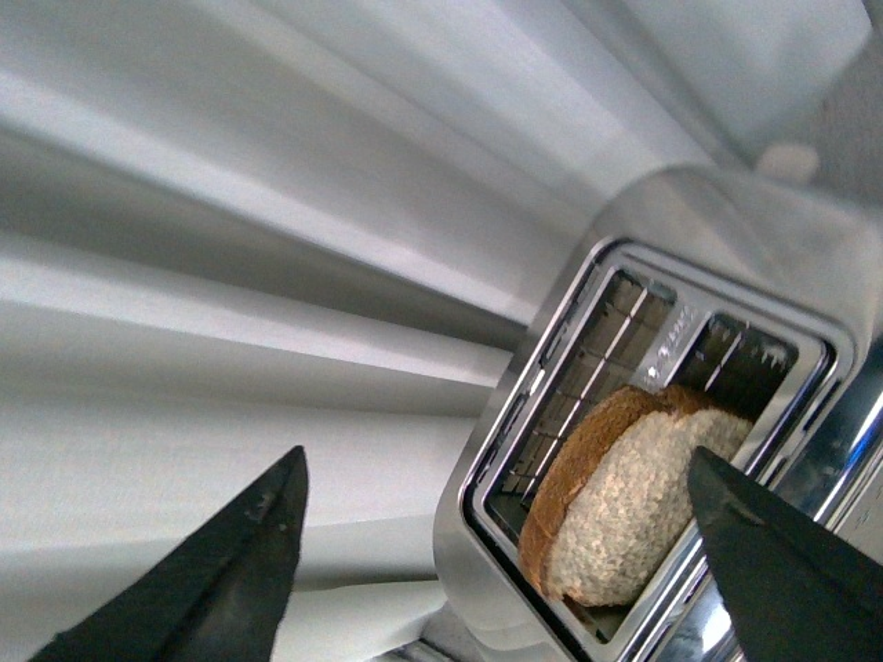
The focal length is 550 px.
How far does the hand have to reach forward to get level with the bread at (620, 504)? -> It's 2.8 in.
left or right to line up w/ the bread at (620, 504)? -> I'd say right.
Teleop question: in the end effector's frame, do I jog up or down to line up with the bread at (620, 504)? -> Shift down.
